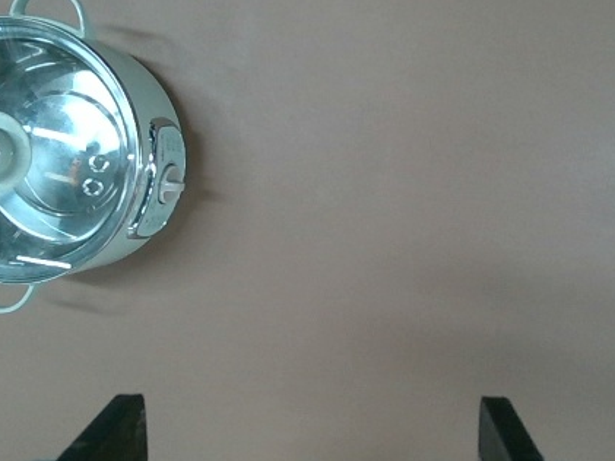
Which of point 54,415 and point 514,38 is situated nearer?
point 514,38

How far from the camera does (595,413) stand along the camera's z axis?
0.634 meters

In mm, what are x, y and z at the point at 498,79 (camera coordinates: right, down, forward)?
(211, -167, 605)

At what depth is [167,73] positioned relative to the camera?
2.101 ft

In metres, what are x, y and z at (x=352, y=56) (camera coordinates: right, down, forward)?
(0.050, -0.193, 0.618)

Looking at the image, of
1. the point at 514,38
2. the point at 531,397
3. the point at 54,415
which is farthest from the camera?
the point at 54,415

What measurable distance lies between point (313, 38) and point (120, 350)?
0.422 meters

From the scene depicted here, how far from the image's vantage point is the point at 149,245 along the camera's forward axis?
0.664m

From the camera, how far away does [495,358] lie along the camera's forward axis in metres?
0.639

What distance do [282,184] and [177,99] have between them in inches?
5.96

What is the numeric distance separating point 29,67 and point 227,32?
0.202 m

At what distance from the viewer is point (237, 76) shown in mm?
633

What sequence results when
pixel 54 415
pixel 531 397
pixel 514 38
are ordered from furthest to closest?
pixel 54 415
pixel 531 397
pixel 514 38

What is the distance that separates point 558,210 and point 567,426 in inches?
9.91

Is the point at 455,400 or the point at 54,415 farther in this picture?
the point at 54,415

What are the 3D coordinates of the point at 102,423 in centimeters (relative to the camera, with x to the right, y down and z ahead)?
(-4.8, 4.6, 13.9)

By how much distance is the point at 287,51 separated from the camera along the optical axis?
2.049 feet

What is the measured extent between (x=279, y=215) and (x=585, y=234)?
0.344 metres

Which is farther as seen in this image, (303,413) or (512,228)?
(303,413)

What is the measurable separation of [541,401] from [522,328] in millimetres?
89

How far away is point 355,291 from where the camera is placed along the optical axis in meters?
0.646

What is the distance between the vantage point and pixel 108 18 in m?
0.640

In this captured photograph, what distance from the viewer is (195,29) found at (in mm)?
632
